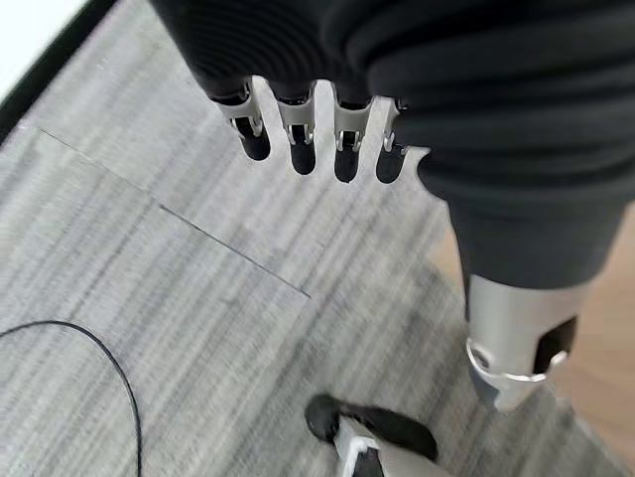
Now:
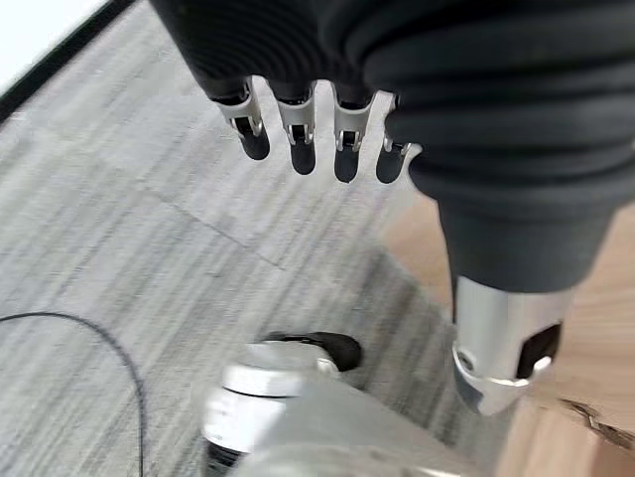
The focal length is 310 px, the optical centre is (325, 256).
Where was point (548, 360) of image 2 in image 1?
on the gripper
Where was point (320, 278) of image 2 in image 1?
[354, 308]
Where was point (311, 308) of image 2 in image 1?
[343, 346]
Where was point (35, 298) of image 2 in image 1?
[43, 327]
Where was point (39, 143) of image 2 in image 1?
[44, 153]
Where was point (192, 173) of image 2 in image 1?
[203, 179]
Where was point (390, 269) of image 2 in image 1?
[444, 298]
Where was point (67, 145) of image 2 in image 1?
[72, 154]
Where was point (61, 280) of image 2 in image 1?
[68, 307]
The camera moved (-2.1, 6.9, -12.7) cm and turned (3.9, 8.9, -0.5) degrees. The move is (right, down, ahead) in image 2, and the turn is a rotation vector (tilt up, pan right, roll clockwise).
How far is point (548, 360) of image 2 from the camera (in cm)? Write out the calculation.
Same point in image 1: it moves with the camera, so can't triangulate
Depth by eye ≈ 7.2 cm
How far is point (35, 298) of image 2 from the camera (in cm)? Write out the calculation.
Same point in image 1: (43, 327)
Lens distortion: small
Corrected for the turn = (43, 327) rotated by (-3.9, -8.9, 0.5) degrees = (-69, 362)
Shift in x = -69 − 35 = -104 px
Pixels from centre = -69 − 325 = -394 px
Depth = (focal length × move right − pixels from centre × move ahead) / shift = (310 × (-2.1) − (-394) × (-12.7)) / (-104) = (-651 − 5003.8) / (-104) = -5654.8 / (-104) = 54.4 cm
